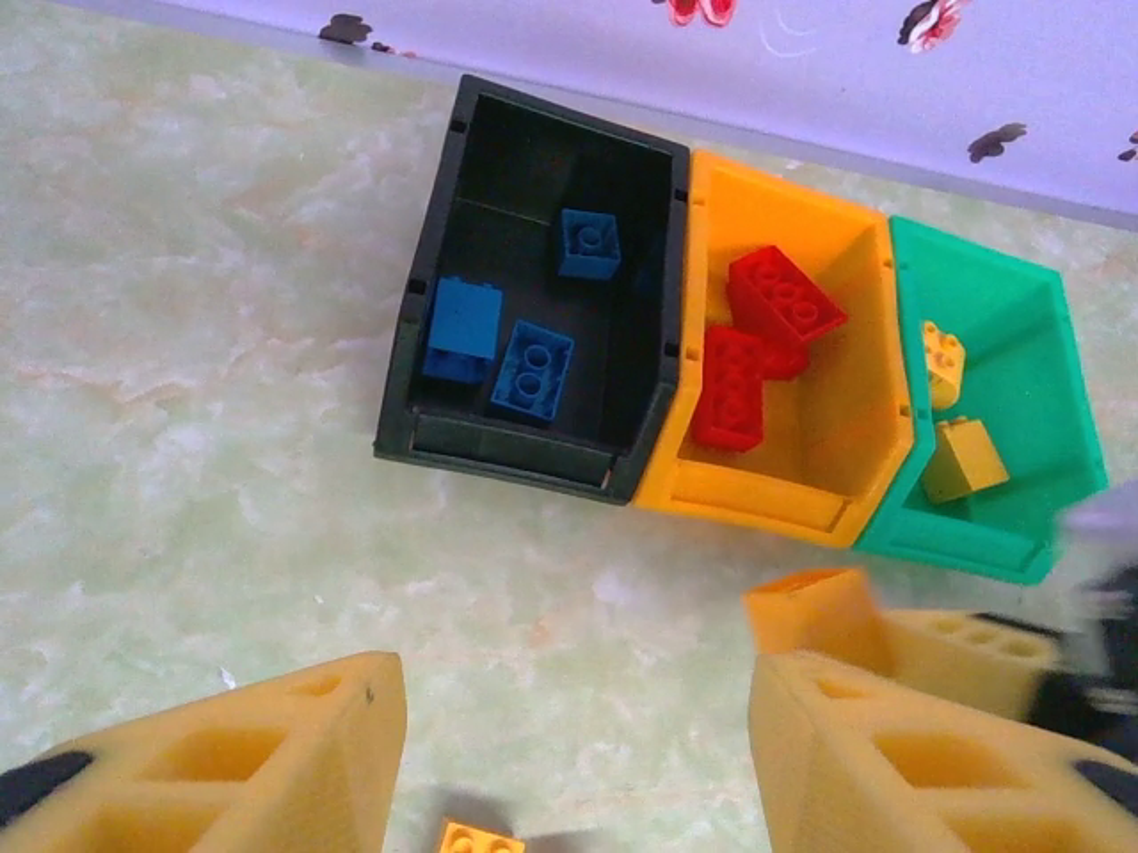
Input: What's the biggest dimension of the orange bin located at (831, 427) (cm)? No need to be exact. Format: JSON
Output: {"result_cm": 18}
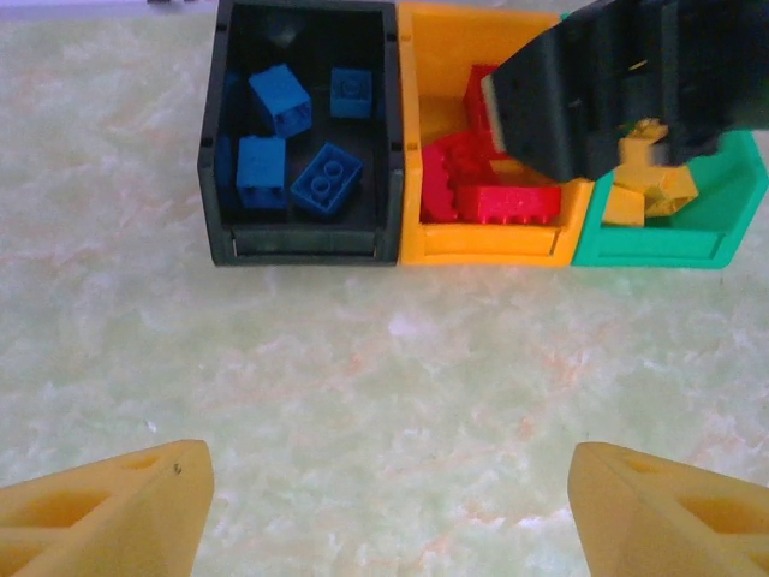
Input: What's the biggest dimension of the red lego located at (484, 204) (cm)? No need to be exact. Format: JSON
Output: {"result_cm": 7}
